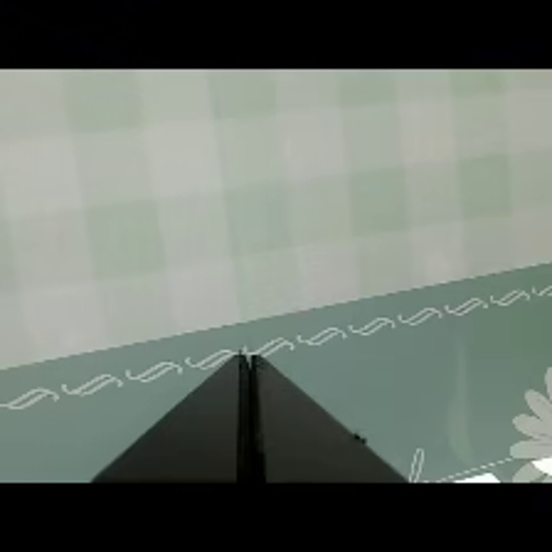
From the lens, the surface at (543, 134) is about 15.5 inches away.
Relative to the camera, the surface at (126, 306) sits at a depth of 12.9 inches.
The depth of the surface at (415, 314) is 15.1 inches.
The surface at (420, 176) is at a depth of 14.7 inches.
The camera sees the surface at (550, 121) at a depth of 15.6 inches.
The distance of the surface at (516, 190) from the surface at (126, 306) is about 10.4 inches.
